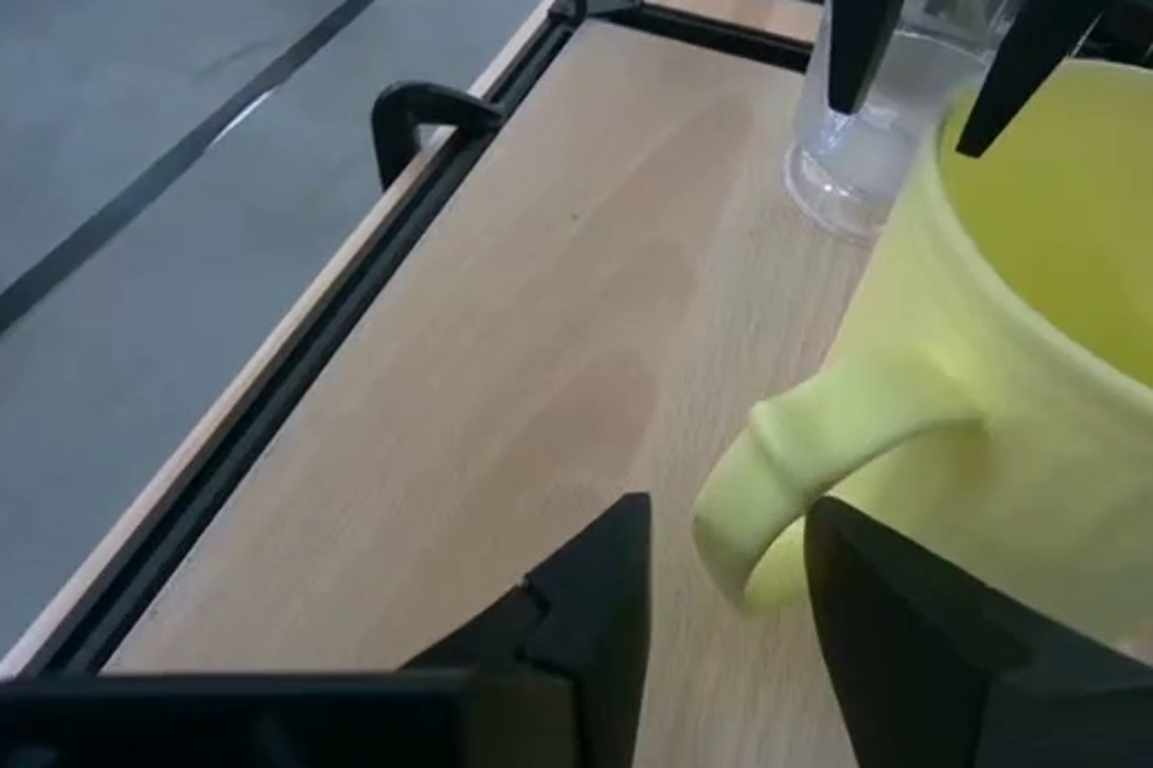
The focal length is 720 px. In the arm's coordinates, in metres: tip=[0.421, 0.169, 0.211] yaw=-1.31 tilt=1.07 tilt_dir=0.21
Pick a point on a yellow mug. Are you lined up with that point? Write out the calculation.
Yellow mug: at (1082, 406)
Going straight down, the gripper lands at: (732, 526)
Offset right in the picture ≈ 0.038 m
Offset up in the picture ≈ -0.001 m
Picture right, in the arm's axes = (cos(yaw), sin(yaw)) = (cos(-1.31), sin(-1.31)) = (0.258, -0.966)
Picture up, in the arm's axes = (-sin(yaw), cos(yaw)) = (0.966, 0.258)
Move = offset right × picture right + offset up × picture up = 0.038 × (0.258, -0.966) + (-0.001) × (0.966, 0.258) = (0.009, -0.037) m
New position = tip + move = (0.421, 0.169) + (0.009, -0.037) = (0.430, 0.132) m
Length of the move = √(0.009² + (-0.037)²) = 0.038 m
Lined up (within 0.02 m)? 0.038 ≥ 0.02, so no
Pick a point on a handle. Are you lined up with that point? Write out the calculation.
Handle: at (878, 399)
Going straight down, the gripper lands at: (732, 526)
Offset right in the picture ≈ 0.014 m
Offset up in the picture ≈ 0.002 m
Picture right, in the arm's axes = (cos(yaw), sin(yaw)) = (cos(-1.31), sin(-1.31)) = (0.258, -0.966)
Picture up, in the arm's axes = (-sin(yaw), cos(yaw)) = (0.966, 0.258)
Move = offset right × picture right + offset up × picture up = 0.014 × (0.258, -0.966) + 0.002 × (0.966, 0.258) = (0.006, -0.013) m
New position = tip + move = (0.421, 0.169) + (0.006, -0.013) = (0.427, 0.156) m
Length of the move = √(0.006² + (-0.013)²) = 0.014 m
Lined up (within 0.02 m)? 0.014 < 0.02, so yes
